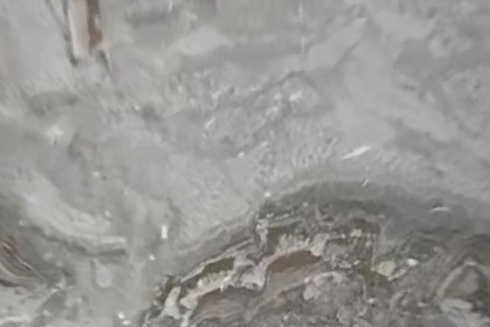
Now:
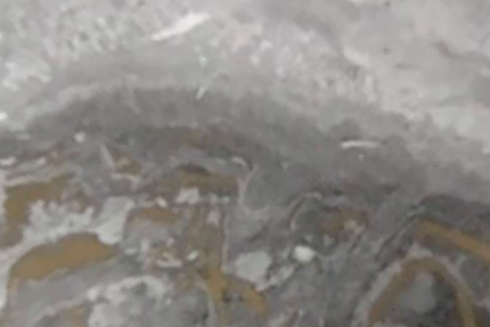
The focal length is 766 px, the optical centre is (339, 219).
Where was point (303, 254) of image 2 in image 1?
[411, 262]
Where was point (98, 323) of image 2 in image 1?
[308, 294]
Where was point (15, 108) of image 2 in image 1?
[275, 190]
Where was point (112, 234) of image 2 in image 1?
[318, 251]
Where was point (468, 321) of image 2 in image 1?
out of view
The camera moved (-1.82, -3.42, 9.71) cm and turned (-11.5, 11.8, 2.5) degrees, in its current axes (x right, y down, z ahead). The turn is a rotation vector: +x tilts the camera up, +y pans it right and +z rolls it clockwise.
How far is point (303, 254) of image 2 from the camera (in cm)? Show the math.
In image 1: (411, 262)
Lens distortion: small
With the camera's turn undone = (411, 262) rotated by (11.5, -11.8, -2.5) degrees = (251, 107)
Disparity in y = 107 - 254 = -147 px
Pixels from centre = 107 - 219 = -112 px
Depth = (focal length * move down - pixels from centre * move ahead) / disparity = (766 * (-3.42) - (-112) * 9.71) / (-147) = (-2619.72 - (-1087.52)) / (-147) = -1532.2 / (-147) = 10.4 cm
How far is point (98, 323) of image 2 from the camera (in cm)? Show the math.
In image 1: (308, 294)
Lens distortion: small, but non-square pixels can throw off triangulation
Depth by eye ~ 10.4 cm
